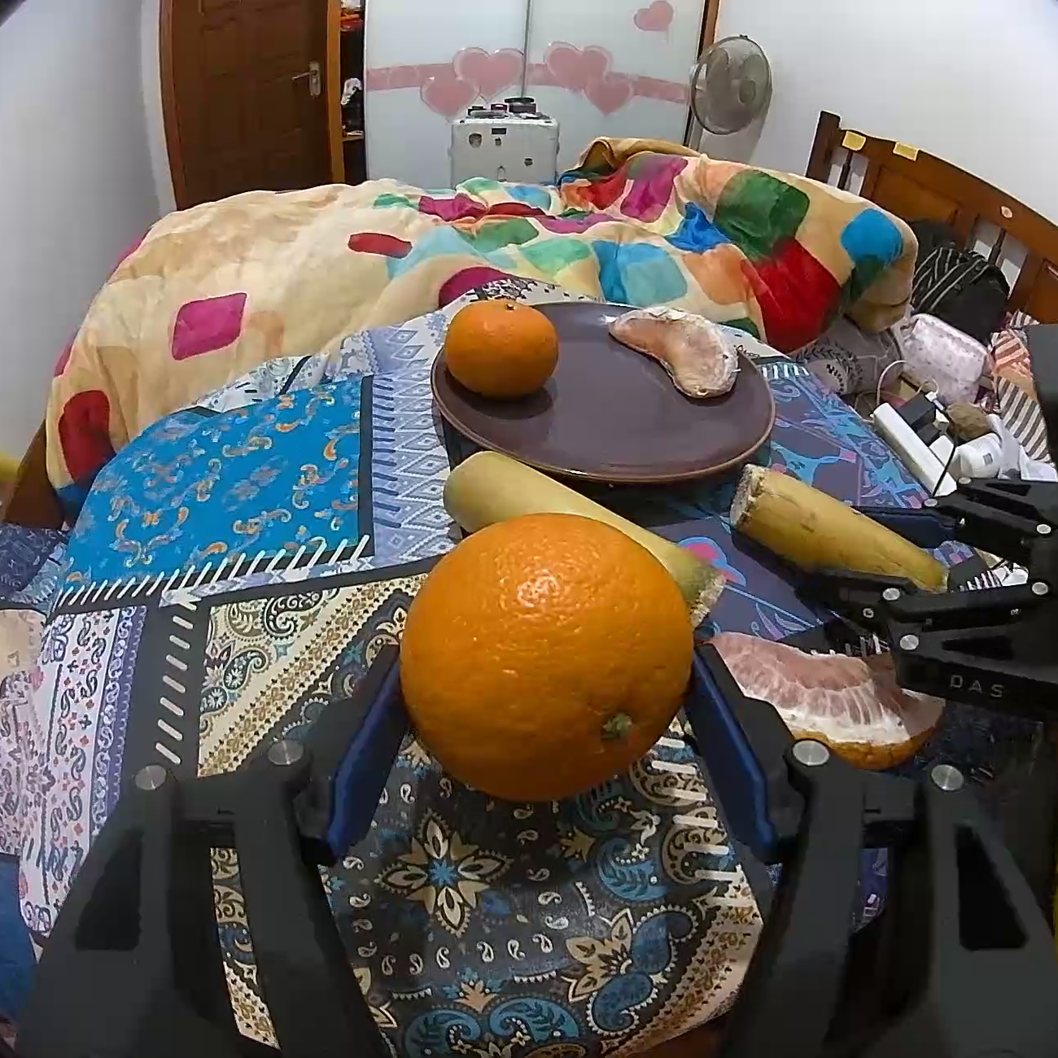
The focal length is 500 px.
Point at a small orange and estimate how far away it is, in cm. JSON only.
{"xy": [500, 347], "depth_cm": 24.1}
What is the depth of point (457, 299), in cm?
42.2
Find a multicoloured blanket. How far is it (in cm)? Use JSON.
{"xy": [233, 284], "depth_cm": 44.2}
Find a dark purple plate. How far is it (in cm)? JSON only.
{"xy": [609, 417], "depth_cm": 26.8}
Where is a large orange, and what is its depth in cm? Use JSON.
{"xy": [546, 652], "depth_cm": 8.4}
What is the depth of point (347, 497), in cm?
22.6
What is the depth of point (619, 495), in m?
0.232
